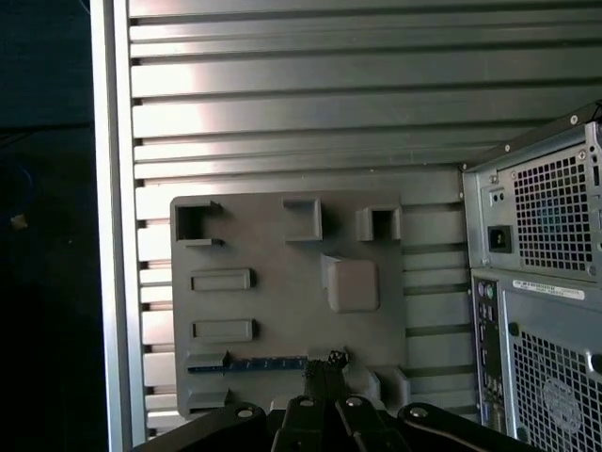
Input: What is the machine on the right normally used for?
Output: Computing
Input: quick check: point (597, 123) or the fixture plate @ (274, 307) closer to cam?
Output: Point (597, 123)
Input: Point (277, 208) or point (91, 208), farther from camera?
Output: Point (91, 208)
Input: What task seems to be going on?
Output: A gripper seems to be picking up or placing a thin part on a grey moulded board.
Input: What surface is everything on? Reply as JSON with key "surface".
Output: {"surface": "ridged silver metal table"}
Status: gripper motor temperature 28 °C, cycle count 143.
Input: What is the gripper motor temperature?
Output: 28 °C
